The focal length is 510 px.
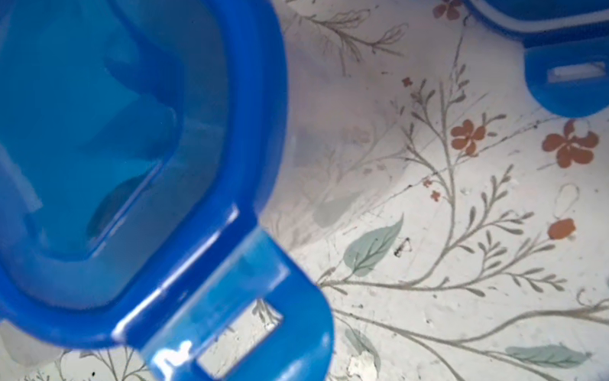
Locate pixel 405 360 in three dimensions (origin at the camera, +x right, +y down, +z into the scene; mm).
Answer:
(42, 68, 220)

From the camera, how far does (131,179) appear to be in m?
0.089

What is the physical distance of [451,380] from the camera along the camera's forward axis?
0.699 feet

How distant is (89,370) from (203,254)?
0.246 meters

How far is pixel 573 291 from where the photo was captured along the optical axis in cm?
19.6

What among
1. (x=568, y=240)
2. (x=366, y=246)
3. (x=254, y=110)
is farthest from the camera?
(x=366, y=246)

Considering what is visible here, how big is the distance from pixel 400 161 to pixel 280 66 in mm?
144

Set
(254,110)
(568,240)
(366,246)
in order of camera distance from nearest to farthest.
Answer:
(254,110)
(568,240)
(366,246)

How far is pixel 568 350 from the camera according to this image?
197 mm

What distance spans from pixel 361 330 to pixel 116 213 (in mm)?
158

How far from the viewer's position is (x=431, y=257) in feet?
0.704

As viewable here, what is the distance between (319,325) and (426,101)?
15.1 cm

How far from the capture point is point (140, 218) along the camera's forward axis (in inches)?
3.47

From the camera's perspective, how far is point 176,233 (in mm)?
85

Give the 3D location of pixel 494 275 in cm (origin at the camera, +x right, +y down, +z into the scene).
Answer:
(7.4, 3.2, 20.6)

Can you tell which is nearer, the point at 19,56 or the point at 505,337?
the point at 19,56

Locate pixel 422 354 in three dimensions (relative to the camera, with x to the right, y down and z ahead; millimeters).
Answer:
(49, 64, 217)

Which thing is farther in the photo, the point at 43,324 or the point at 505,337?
the point at 505,337

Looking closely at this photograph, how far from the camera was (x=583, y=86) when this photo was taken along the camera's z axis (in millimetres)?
189

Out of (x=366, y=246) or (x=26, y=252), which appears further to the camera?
(x=366, y=246)

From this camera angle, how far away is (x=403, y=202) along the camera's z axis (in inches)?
8.60
